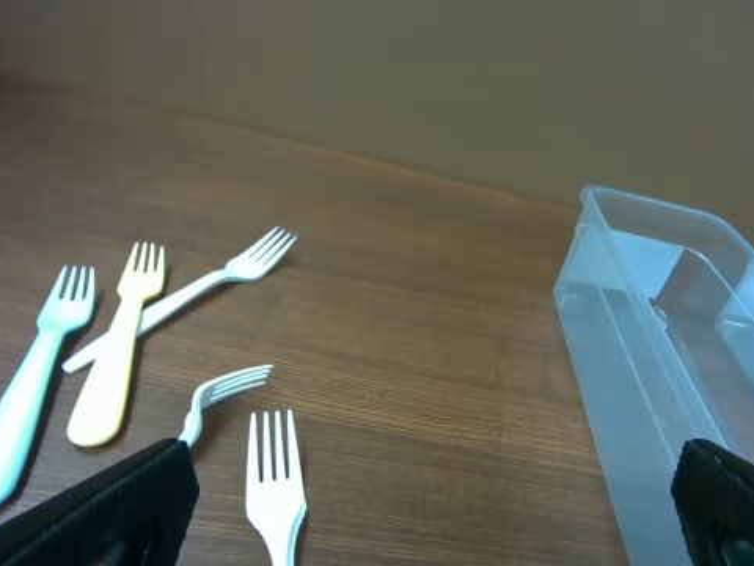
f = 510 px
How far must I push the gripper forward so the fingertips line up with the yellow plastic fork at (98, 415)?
4.9 inches or so.
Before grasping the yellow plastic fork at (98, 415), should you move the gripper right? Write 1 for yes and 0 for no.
0
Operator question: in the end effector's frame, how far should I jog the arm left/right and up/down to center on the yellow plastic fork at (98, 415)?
Shift 6.6 inches left and 3.8 inches down.
